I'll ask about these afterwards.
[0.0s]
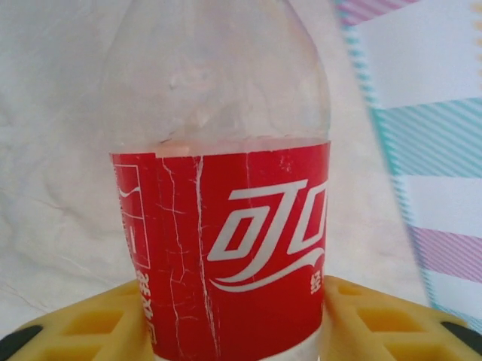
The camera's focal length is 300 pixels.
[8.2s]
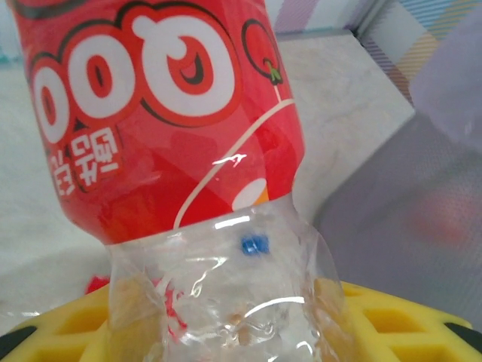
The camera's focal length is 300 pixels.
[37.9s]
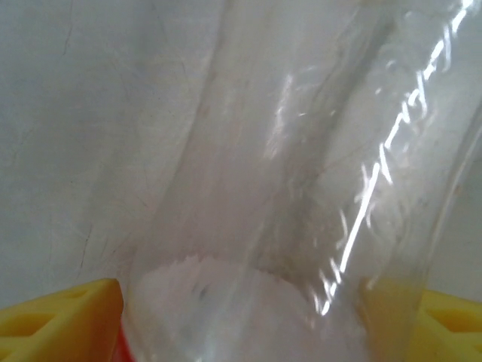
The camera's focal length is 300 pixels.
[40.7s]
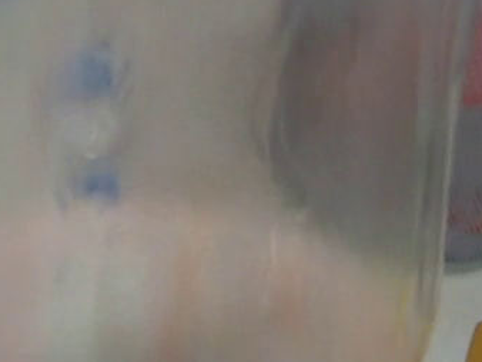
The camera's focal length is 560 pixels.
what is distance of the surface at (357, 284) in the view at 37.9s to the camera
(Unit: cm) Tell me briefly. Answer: 10.0 cm.
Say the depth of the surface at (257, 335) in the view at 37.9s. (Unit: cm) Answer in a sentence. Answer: The surface at (257, 335) in the view at 37.9s sits about 9.8 cm away.
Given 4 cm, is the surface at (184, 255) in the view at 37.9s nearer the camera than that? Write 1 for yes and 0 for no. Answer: 0
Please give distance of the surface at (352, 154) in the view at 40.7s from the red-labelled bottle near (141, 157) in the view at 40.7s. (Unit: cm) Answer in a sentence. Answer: That's roughly 11.9 cm.
